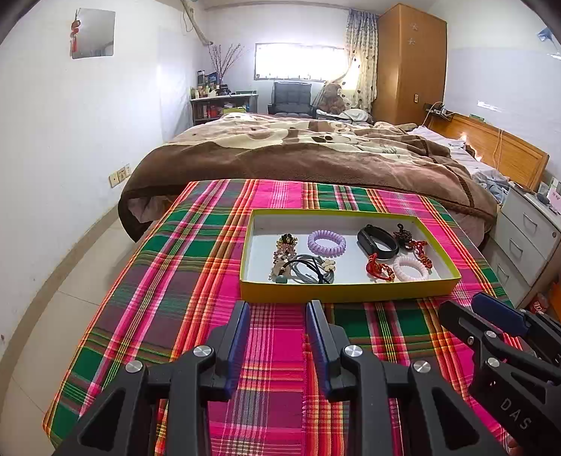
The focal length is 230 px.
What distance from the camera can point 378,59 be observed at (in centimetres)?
206.1

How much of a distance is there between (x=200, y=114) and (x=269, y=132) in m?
1.878

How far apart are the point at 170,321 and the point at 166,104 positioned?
231.4cm

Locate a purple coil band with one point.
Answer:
[327, 242]

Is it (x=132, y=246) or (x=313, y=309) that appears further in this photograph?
(x=132, y=246)

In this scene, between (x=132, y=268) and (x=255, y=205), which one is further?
(x=255, y=205)

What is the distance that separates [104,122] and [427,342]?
72.54 inches

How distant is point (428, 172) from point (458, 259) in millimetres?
755

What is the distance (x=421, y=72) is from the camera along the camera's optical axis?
5.217ft

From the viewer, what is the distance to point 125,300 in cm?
22.3

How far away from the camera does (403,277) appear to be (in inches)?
10.42

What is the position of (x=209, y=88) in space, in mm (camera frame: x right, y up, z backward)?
(-856, 1727, -2367)

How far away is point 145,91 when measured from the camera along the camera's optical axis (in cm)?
146.5

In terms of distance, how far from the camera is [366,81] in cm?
230.0

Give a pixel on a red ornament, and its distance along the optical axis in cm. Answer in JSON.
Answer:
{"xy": [379, 266], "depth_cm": 27.6}

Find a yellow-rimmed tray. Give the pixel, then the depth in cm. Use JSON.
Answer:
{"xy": [343, 291], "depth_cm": 22.7}

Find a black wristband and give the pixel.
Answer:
(377, 241)

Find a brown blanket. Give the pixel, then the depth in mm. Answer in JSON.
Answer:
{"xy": [320, 153], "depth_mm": 909}

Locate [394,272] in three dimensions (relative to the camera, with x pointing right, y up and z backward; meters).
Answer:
(0.152, -0.058, -0.279)

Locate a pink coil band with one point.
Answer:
(411, 268)

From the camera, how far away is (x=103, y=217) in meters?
1.240

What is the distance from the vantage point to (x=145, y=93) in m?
1.485
